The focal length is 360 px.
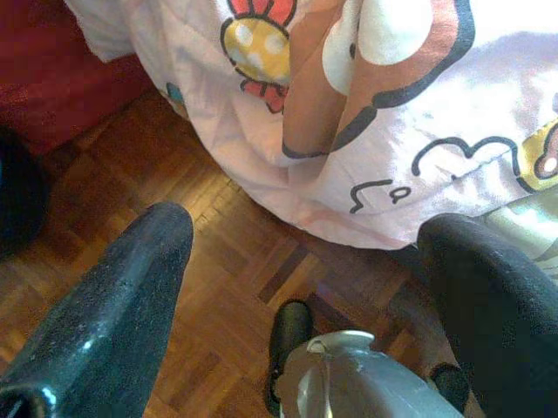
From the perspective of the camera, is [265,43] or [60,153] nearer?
[265,43]

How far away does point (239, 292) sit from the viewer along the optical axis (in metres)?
0.628

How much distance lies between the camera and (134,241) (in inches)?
2.96

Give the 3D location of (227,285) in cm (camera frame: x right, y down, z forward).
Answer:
(-8.3, 13.2, 62.9)

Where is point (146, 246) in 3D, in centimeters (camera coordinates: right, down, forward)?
(-2.7, 0.7, 7.5)

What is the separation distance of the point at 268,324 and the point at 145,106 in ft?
1.505

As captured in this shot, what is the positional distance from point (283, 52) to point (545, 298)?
0.782 ft

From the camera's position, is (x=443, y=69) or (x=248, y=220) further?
(x=248, y=220)

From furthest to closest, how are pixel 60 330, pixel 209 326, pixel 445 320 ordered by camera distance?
pixel 209 326 > pixel 445 320 > pixel 60 330

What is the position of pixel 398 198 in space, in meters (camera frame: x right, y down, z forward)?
(0.085, -0.009, 0.242)

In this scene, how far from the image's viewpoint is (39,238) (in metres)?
0.638

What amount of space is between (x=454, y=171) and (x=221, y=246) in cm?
47.0

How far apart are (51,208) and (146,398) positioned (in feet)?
2.239

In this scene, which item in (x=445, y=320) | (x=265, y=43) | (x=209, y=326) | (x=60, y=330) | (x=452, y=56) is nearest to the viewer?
(x=60, y=330)

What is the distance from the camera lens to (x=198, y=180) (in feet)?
2.118

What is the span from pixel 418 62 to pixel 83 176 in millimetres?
631

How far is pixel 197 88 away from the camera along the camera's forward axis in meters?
0.323

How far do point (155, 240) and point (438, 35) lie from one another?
17.7 centimetres

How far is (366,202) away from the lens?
0.255m

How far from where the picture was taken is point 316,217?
1.130 feet

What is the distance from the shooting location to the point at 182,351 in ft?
2.031

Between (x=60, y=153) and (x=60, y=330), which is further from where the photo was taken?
(x=60, y=153)

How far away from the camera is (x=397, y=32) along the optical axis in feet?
0.585
